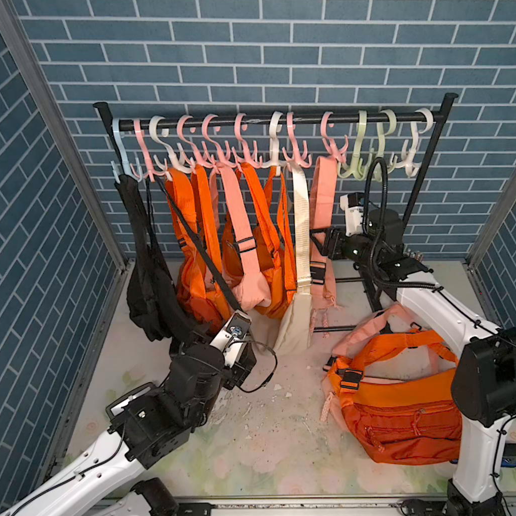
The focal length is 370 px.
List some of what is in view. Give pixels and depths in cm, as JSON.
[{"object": "white hook right end", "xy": [408, 161], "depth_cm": 76.9}, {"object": "black clothes rack", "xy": [117, 124], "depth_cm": 64.4}, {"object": "black bag", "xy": [154, 307], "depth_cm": 83.8}, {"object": "orange bag", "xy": [201, 289], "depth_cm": 88.2}]
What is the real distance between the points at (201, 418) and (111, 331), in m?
0.642
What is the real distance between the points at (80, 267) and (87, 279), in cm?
4.2
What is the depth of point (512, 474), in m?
0.823
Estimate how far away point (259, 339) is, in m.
0.990
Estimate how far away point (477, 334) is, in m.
0.545
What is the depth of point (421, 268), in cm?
68.3
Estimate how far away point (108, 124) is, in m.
0.645
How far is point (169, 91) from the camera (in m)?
0.856
